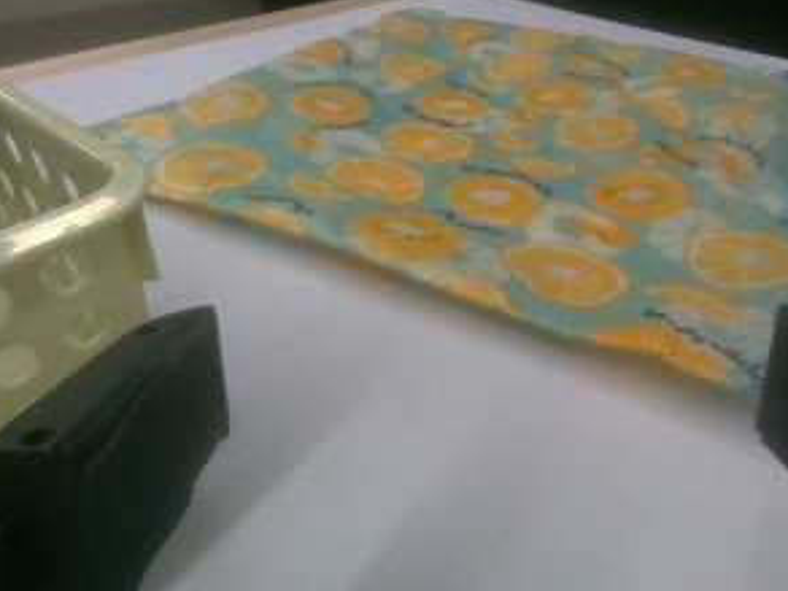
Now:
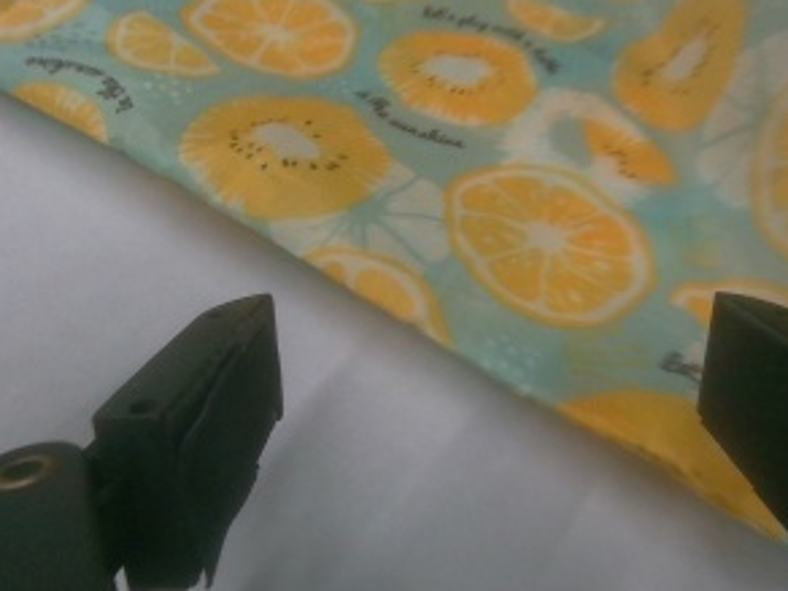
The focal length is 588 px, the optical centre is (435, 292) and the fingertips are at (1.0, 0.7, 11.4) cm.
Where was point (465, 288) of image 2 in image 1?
[522, 292]
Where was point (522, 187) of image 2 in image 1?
[543, 252]
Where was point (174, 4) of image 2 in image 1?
[315, 168]
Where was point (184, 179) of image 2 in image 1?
[352, 247]
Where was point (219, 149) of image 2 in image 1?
[369, 231]
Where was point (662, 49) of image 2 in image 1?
[617, 182]
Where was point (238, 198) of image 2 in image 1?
[385, 254]
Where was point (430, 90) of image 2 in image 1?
[476, 207]
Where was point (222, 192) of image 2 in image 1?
[374, 252]
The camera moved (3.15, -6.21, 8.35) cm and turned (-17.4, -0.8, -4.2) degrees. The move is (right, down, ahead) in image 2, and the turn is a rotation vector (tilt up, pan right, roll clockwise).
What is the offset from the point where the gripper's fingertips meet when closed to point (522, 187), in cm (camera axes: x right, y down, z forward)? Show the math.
In image 1: (543, 252)
Lens distortion: small
With the camera's turn undone = (543, 252) rotated by (17.4, 0.8, 4.2) degrees = (569, 72)
Disparity in y = 72 - 187 = -115 px
Pixels from centre = 72 - 292 = -220 px
Depth = (focal length * move down - pixels from centre * move ahead) / disparity = (588 * (-6.21) - (-220) * 8.35) / (-115) = (-3651.48 - (-1837)) / (-115) = -1814.48 / (-115) = 15.8 cm
Right of the camera = (x - centre x) * depth / focal length = (522 - 435) * 15.8 / 588 = 2.3 cm
Down from the camera = (y - centre y) * depth / focal length = (187 - 292) * 15.8 / 588 = -2.8 cm
Offset = (right, down, depth) - fingertips = (2.3, -2.8, 15.8) - (1.0, 0.7, 11.4) = (1.3, -3.5, 4.4) cm
Between the fingers? no
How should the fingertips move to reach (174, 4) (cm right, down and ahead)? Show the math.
In image 1: (315, 168)
Lens distortion: small
With the camera's turn undone = (315, 168) rotated by (17.4, 0.8, 4.2) degrees = (327, -47)
Disparity in x = 327 - 174 = 153 px
Pixels from centre = 327 - 435 = -108 px
Depth = (focal length * move right - pixels from centre * move ahead) / disparity = (588 * 3.15 - (-108) * 8.35) / 153 = (1852.2 - (-901.8)) / 153 = 2754 / 153 = 18.0 cm
Right of the camera = (x - centre x) * depth / focal length = (174 - 435) * 18.0 / 588 = -8.0 cm
Down from the camera = (y - centre y) * depth / focal length = (4 - 292) * 18.0 / 588 = -8.8 cm
Offset = (right, down, depth) - fingertips = (-8.0, -8.8, 18.0) - (1.0, 0.7, 11.4) = (-9.0, -9.5, 6.6) cm
Between the fingers? no
